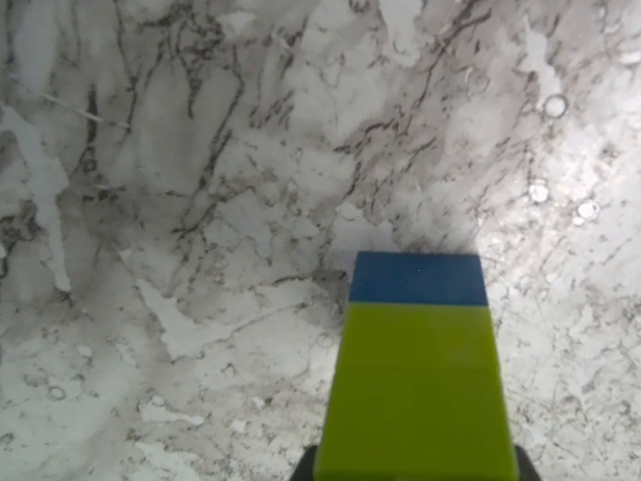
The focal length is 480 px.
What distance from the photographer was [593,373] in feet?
0.381

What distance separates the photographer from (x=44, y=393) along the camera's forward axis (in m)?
0.146

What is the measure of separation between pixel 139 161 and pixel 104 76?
1.6 centimetres

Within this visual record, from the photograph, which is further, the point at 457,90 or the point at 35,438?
the point at 35,438

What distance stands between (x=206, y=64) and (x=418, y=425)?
7.0 centimetres

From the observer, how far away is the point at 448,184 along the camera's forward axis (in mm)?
96

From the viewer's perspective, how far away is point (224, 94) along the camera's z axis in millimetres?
94

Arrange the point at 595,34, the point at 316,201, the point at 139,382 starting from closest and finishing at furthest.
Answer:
the point at 595,34 < the point at 316,201 < the point at 139,382

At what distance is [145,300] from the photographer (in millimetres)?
125

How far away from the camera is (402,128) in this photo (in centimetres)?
9.1

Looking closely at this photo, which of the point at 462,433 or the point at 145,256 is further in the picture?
the point at 145,256

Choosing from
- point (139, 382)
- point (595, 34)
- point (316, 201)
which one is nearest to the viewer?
point (595, 34)

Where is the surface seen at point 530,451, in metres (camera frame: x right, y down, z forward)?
(0.060, 0.055, 0.134)

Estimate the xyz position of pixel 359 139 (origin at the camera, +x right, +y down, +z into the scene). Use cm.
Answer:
(0.8, -1.9, 9.4)

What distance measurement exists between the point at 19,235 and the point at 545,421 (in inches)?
5.27

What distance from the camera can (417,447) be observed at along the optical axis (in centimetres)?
7.5

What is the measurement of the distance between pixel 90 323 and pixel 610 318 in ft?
0.410

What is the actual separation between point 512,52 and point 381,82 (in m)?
0.025

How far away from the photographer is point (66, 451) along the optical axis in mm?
158

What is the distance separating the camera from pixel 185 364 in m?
0.134

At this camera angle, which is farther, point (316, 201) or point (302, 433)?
point (302, 433)

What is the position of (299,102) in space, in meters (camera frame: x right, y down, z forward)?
(-0.003, -0.025, 0.092)

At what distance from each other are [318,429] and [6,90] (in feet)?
0.338
